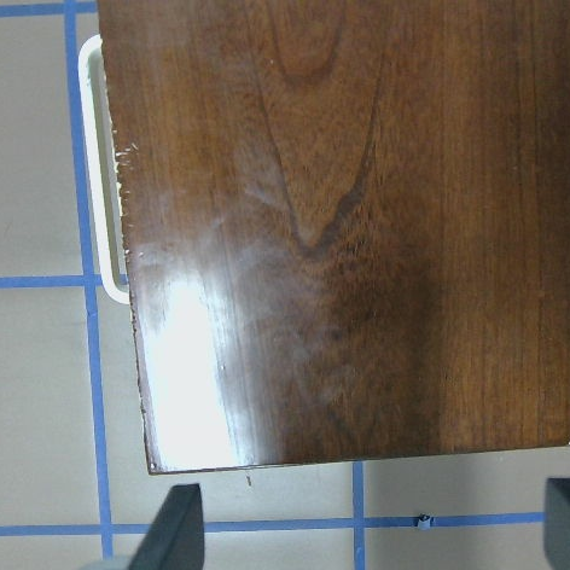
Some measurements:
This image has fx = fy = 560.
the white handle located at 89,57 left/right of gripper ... left
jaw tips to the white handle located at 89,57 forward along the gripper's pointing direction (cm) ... 21.6
